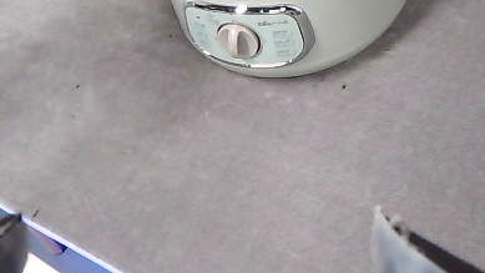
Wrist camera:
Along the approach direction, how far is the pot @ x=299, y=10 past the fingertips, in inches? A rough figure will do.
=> Approx. 14 inches.
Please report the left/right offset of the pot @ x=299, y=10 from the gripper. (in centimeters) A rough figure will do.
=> I'd say 8 centimeters right.
